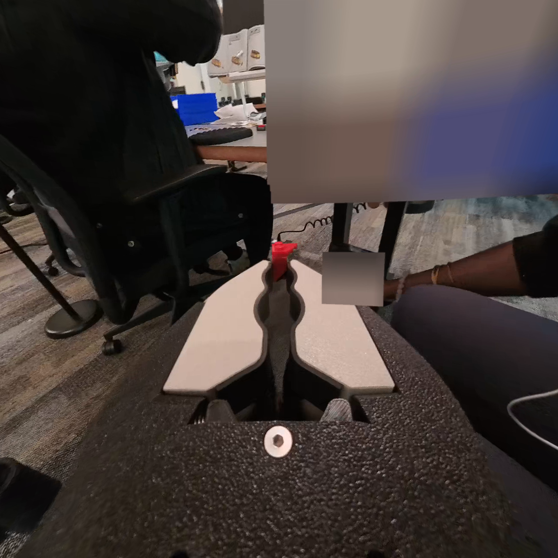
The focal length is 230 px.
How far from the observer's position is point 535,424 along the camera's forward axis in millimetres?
267

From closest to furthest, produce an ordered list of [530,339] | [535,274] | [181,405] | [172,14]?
[181,405], [530,339], [535,274], [172,14]

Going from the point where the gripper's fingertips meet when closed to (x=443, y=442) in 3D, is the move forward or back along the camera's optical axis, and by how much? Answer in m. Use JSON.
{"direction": "back", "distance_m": 0.092}

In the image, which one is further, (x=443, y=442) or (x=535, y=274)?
(x=535, y=274)

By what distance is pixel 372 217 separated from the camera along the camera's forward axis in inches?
70.19

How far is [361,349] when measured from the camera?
0.075 metres

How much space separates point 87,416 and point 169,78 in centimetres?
116.2

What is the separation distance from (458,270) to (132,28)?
0.734 m

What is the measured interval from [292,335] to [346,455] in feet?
0.126

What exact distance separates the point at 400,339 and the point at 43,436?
1.129 meters

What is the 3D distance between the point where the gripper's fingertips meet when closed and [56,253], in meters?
1.007

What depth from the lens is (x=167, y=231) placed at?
0.530 metres

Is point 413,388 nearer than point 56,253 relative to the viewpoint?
Yes

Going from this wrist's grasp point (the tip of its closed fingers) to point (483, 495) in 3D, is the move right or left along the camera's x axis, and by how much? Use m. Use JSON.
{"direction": "right", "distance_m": 0.040}

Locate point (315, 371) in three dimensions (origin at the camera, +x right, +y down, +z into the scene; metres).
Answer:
(0.011, 0.027, 0.068)

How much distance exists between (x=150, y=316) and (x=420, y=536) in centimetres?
105.9

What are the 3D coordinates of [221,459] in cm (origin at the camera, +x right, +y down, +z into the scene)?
(-1.2, 3.6, 4.7)

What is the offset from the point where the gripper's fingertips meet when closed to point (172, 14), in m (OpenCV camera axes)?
(-0.184, -0.450, 0.262)

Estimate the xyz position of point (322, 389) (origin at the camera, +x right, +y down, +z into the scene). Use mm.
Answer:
(13, 32, 67)

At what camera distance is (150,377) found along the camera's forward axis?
0.067 metres

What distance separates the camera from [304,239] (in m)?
1.650

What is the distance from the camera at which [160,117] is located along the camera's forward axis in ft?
1.771

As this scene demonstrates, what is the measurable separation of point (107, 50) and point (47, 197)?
0.984ft

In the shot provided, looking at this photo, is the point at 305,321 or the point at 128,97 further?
the point at 128,97

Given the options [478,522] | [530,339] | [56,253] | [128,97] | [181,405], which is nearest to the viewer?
[478,522]

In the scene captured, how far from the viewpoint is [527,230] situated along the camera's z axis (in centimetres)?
151.8

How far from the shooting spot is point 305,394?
7.4cm
